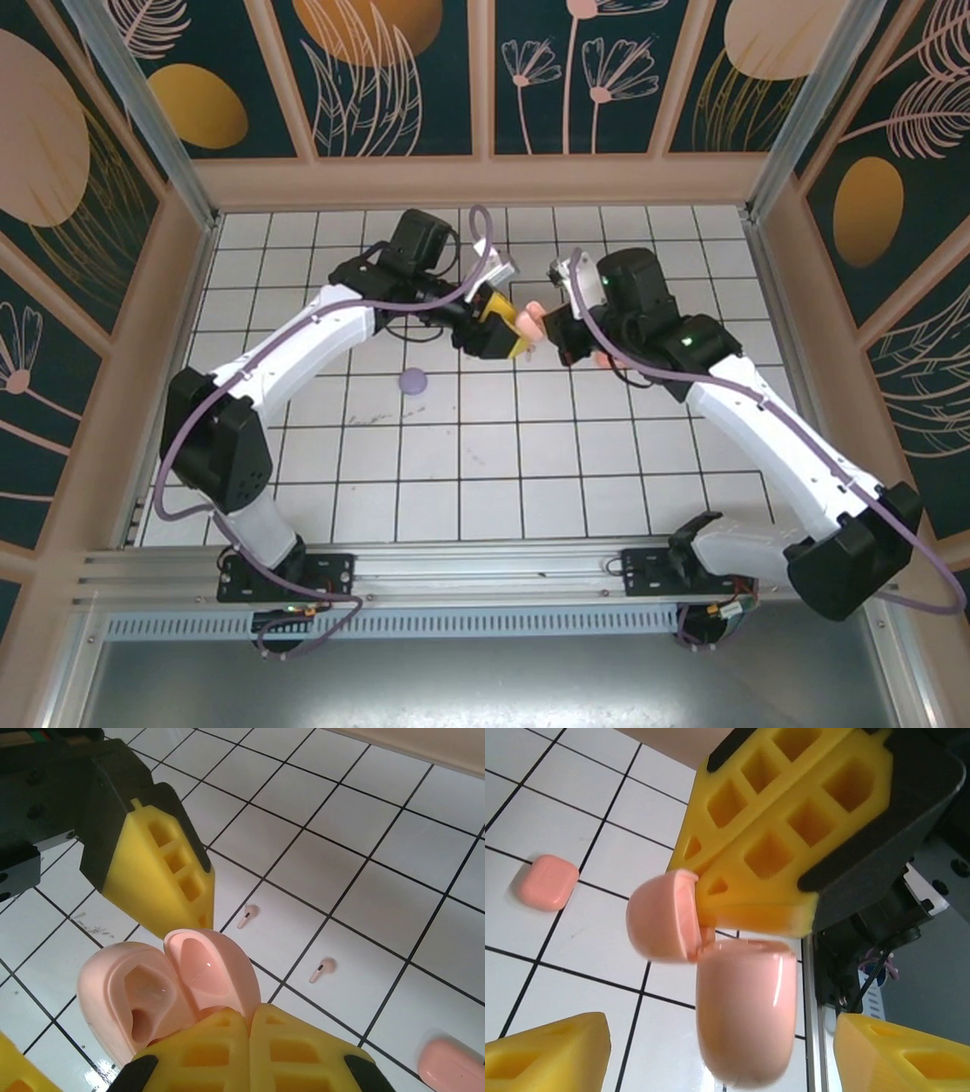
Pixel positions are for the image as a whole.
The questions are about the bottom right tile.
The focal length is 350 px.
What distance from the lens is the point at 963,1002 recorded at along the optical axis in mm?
595

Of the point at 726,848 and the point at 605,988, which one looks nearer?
the point at 726,848

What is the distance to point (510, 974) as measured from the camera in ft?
0.954

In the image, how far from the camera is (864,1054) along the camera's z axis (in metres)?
0.074

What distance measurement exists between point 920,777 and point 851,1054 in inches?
2.47

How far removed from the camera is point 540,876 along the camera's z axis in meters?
0.325

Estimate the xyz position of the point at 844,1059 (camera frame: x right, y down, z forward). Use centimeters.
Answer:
(2.8, 3.6, 8.4)

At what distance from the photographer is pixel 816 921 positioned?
9.2 centimetres

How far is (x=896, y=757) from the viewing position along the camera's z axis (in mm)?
74

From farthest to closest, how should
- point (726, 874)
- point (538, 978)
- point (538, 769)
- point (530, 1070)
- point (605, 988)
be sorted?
point (538, 769) → point (605, 988) → point (538, 978) → point (726, 874) → point (530, 1070)

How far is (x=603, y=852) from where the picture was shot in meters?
0.399

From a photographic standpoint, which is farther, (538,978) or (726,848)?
(538,978)

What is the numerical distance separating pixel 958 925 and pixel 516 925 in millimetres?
796

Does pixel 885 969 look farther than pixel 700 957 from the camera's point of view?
Yes

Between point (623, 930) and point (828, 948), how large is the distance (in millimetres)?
277

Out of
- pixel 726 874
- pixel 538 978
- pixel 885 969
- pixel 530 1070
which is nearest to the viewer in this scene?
pixel 530 1070

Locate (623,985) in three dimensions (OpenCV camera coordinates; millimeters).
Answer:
(-101, 73, 333)

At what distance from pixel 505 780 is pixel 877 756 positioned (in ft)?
1.436

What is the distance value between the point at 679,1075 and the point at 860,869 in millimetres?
298

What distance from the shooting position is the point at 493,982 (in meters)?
0.282

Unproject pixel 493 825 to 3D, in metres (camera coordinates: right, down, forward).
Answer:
(-0.246, -0.089, 0.350)

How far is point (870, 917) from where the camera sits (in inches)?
15.91

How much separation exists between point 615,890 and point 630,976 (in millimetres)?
101
